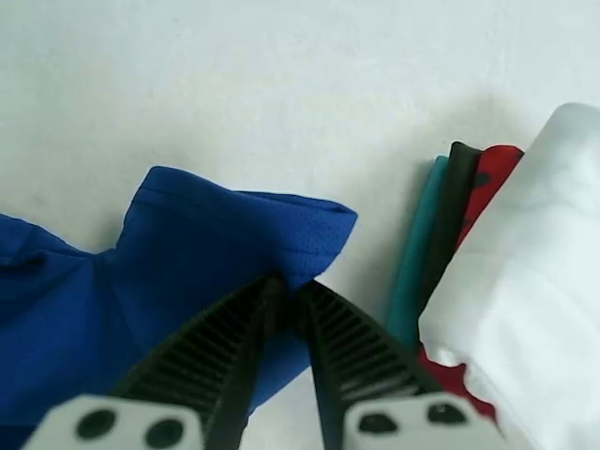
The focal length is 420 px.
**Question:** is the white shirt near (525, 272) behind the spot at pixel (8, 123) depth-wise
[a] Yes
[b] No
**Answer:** [b] No

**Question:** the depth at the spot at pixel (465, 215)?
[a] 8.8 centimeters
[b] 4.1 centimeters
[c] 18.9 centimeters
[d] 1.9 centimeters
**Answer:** [c] 18.9 centimeters

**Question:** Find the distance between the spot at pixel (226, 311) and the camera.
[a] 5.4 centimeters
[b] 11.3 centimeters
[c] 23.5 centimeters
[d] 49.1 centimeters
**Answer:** [b] 11.3 centimeters

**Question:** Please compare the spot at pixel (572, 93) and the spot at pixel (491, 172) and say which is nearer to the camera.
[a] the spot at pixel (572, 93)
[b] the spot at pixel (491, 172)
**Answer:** [b] the spot at pixel (491, 172)

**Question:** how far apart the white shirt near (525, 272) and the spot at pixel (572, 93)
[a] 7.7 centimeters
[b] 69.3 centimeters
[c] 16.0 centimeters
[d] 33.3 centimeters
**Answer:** [c] 16.0 centimeters

